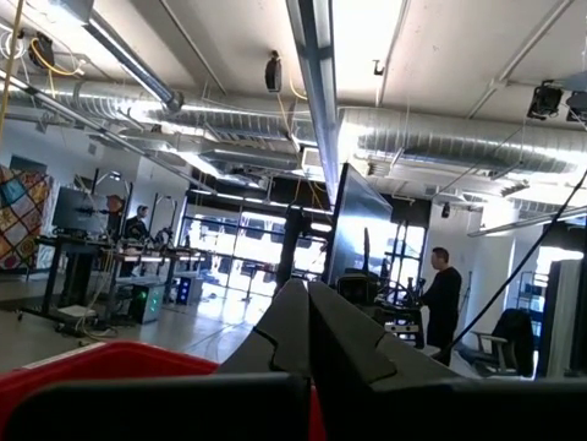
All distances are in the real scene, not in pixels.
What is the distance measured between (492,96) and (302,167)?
2.333 m

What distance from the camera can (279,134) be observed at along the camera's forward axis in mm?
4394

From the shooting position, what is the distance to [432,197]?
18.297ft

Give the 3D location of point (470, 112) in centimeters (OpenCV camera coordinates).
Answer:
(171.5, -105.4, 396.0)

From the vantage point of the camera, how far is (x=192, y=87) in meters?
4.385

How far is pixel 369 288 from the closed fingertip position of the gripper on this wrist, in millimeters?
510

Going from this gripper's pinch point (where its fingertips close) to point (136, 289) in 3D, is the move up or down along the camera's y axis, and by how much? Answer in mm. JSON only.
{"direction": "down", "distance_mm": 793}

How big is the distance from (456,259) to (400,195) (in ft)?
3.728

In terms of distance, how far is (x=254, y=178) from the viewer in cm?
561.5

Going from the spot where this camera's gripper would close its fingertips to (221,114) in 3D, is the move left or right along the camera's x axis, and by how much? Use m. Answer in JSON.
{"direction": "left", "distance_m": 0.792}

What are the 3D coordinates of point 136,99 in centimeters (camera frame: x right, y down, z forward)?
(-178.8, -136.6, 439.1)

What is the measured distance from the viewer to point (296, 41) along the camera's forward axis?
2.134 m

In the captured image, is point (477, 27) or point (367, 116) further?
point (367, 116)

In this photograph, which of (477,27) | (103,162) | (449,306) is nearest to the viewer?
(477,27)

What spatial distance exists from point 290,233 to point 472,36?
2520 millimetres

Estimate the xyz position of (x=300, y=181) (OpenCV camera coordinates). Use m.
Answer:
(0.083, -0.536, 5.579)

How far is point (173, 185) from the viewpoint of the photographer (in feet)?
18.305

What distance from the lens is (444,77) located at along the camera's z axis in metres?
3.493

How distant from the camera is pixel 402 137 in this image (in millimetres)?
4048

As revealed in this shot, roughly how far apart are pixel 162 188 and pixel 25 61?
2177mm

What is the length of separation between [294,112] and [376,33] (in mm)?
1306

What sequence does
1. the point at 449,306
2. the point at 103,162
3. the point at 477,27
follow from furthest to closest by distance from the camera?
the point at 103,162 → the point at 449,306 → the point at 477,27

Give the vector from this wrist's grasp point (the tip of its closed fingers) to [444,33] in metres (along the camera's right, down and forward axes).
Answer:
(1.094, -1.382, 2.846)

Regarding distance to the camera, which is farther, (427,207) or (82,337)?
(427,207)

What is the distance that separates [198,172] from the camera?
562.9cm

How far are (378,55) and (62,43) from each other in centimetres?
315.9

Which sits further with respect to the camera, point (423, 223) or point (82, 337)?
point (423, 223)
